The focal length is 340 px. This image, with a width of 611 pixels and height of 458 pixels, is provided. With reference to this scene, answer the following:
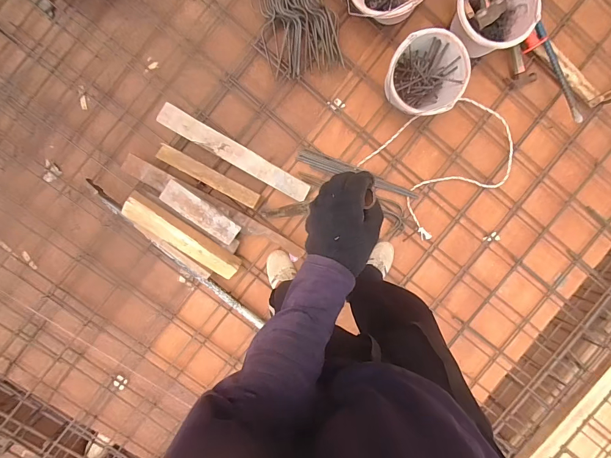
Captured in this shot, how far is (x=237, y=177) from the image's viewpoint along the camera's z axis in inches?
47.06

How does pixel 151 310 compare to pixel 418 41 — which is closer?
pixel 418 41

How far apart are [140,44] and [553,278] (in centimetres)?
170.6

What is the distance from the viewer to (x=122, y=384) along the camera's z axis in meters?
1.257

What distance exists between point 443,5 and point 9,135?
1548 mm

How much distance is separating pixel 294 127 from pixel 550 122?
0.935 m

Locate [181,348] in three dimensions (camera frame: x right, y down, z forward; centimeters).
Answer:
(-45.5, 43.7, 126.1)

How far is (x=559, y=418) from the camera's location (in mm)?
1330

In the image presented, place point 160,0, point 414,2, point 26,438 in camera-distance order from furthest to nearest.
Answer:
1. point 26,438
2. point 160,0
3. point 414,2

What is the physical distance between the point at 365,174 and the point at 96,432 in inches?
59.08

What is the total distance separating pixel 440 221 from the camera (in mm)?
1253

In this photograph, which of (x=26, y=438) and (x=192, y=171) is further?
(x=26, y=438)

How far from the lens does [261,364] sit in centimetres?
35.9

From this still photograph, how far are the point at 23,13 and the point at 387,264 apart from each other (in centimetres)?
152.1

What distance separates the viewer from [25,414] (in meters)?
1.235

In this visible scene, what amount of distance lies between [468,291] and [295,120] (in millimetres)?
889

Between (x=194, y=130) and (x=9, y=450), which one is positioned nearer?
(x=194, y=130)

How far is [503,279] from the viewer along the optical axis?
4.215 ft

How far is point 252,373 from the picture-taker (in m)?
0.357

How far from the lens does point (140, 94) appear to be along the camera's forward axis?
1170 millimetres

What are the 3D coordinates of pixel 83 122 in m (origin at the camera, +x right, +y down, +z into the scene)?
(-0.747, -0.359, 1.158)

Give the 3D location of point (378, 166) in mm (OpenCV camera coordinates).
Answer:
(259, -223, 1224)

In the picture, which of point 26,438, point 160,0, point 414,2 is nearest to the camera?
point 414,2
